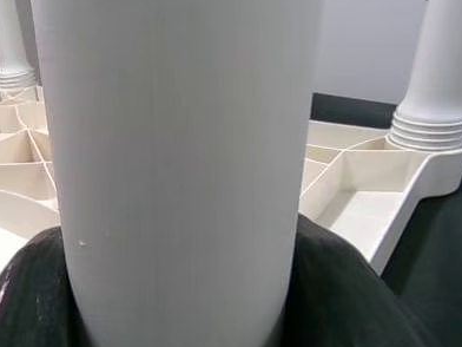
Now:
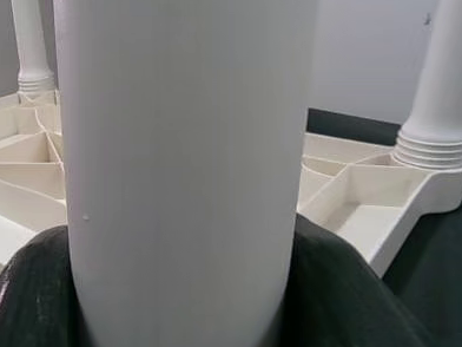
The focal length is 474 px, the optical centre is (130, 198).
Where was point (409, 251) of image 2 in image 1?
[408, 240]
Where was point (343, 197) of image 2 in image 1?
[339, 185]
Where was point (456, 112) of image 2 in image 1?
[454, 90]
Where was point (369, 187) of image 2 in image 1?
[364, 173]
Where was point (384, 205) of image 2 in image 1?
[383, 191]
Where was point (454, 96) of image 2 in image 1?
[451, 73]
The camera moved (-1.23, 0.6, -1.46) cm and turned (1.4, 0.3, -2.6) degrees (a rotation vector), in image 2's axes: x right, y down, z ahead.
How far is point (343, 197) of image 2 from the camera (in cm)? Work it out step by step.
Match in image 1: (339, 185)
Lens distortion: small
Corrected for the turn = (339, 185) rotated by (-1.4, -0.3, 2.6) degrees = (336, 206)
Parallax in y = 206 - 197 = 9 px, too small to triangulate
Depth ~ 34.8 cm
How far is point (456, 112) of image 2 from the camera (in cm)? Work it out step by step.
Match in image 1: (454, 90)
Lens distortion: small
Corrected for the turn = (454, 90) rotated by (-1.4, -0.3, 2.6) degrees = (453, 117)
Parallax in y = 117 - 112 = 5 px, too small to triangulate
Depth ~ 32.3 cm
